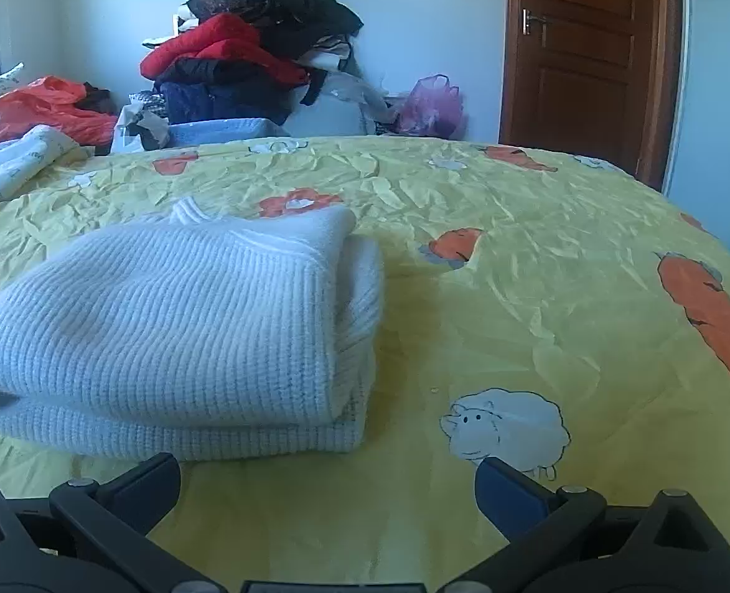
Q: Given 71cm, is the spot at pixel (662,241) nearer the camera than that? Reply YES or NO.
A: YES.
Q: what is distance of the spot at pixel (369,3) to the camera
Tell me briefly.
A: It's roughly 206.1cm from the lens.
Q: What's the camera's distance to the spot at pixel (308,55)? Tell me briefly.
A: It's 185.1cm away.
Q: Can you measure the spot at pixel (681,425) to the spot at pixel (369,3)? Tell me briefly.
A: It comes to 243.5cm.
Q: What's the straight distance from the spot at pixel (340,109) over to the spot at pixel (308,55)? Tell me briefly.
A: Close to 30.3cm.
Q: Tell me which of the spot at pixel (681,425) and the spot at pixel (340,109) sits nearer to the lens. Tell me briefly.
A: That would be the spot at pixel (681,425).
